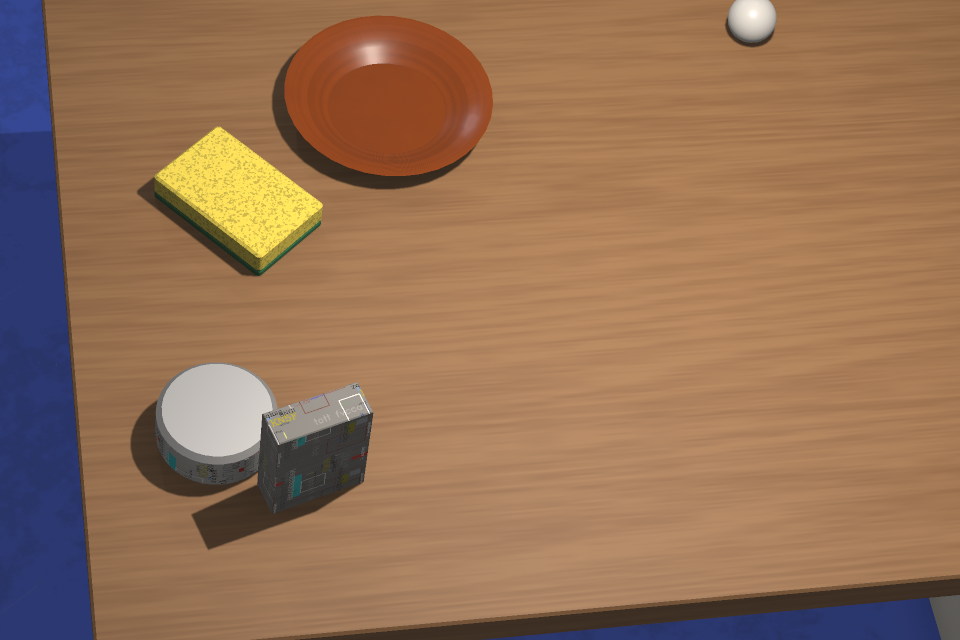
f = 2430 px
the plate at (388, 95) vs the box at (314, 447) farther = the plate
the sponge at (238, 200) observed depth = 181 cm
distance from camera to the can at (213, 422) = 169 cm
the spot at pixel (563, 320) distance from lens = 182 cm
